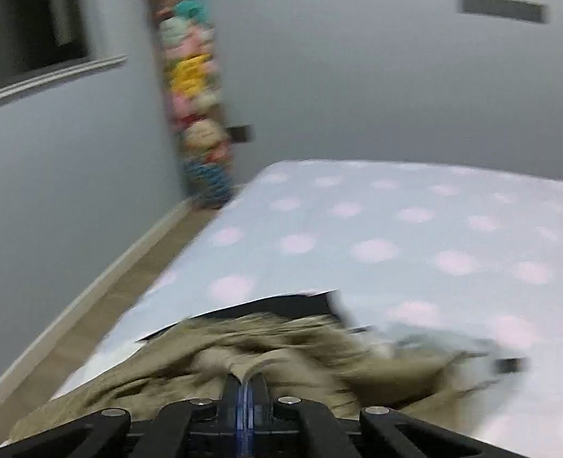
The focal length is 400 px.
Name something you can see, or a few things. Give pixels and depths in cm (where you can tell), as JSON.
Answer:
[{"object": "khaki garment", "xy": [288, 352]}, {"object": "bed", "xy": [407, 228], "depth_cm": 77.7}]

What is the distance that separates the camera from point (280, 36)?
175.6 centimetres

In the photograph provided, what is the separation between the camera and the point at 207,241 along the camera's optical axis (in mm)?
800

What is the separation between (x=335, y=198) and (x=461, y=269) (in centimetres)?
37.7

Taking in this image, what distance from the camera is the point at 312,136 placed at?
194.9cm

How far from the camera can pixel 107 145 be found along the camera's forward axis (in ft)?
5.132

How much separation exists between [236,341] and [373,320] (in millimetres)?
262

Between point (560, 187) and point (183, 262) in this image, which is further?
point (560, 187)

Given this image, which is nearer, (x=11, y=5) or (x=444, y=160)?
(x=11, y=5)

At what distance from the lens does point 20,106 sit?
1116 millimetres

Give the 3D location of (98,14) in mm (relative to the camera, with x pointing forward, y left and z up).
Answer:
(1442, 772, 983)

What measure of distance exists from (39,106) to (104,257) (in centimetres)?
69.5

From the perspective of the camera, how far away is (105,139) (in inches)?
60.98

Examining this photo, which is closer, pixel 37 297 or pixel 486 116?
pixel 37 297

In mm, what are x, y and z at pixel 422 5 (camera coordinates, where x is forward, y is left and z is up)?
(1468, -627, 994)

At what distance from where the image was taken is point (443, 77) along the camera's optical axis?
158.0 cm

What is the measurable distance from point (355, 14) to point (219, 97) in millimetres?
816

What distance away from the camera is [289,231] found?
80.4 centimetres
